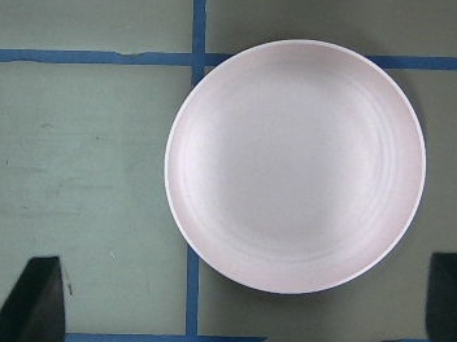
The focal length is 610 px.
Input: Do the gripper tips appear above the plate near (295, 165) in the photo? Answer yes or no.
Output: No
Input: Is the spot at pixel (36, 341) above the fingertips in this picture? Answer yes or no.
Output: No
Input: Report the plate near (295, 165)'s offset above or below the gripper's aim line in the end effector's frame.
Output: Down: 6.1 centimeters
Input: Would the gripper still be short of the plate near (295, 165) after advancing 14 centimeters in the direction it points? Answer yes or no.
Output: Yes
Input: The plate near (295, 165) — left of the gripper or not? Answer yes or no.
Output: No
